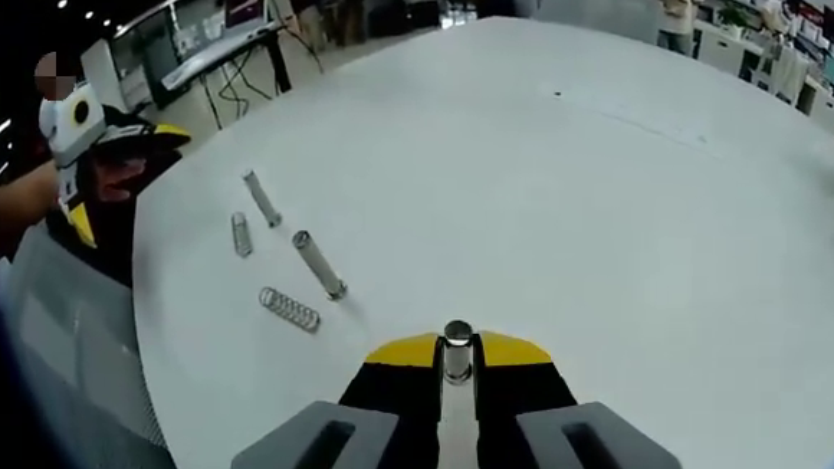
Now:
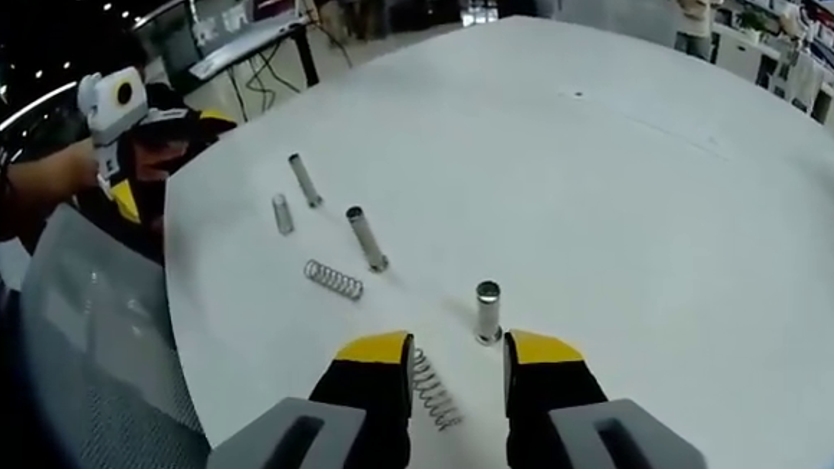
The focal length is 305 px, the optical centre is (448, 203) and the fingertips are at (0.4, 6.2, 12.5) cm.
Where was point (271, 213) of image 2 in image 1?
[230, 233]
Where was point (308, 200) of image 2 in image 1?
[267, 219]
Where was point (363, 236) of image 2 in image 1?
[314, 263]
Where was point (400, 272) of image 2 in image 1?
[361, 298]
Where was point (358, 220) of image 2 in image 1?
[306, 246]
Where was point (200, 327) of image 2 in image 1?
[164, 354]
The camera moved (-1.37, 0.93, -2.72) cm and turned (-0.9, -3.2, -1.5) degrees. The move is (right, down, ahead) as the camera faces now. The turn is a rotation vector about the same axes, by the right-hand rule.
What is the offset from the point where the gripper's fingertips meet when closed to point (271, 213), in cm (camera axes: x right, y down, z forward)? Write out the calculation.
Same point in image 1: (230, 233)
Lens distortion: too large to triangulate
Depth ≈ 29.1 cm
Right of the camera ≈ -19.2 cm
Down from the camera ≈ 1.1 cm
From the fingertips = (right, down, depth) − fingertips = (-19.2, 1.1, 29.1) − (0.4, 6.2, 12.5) = (-19.6, -5.1, 16.6) cm
Is that point where the fingertips would close? no
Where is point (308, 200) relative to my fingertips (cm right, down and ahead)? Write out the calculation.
Same point in image 1: (267, 219)
Lens distortion: too large to triangulate
Depth ≈ 28.3 cm
Right of the camera ≈ -14.0 cm
Down from the camera ≈ -0.3 cm
From the fingertips = (right, down, depth) − fingertips = (-14.0, -0.3, 28.3) − (0.4, 6.2, 12.5) = (-14.4, -6.5, 15.8) cm
Is that point where the fingertips would close? no
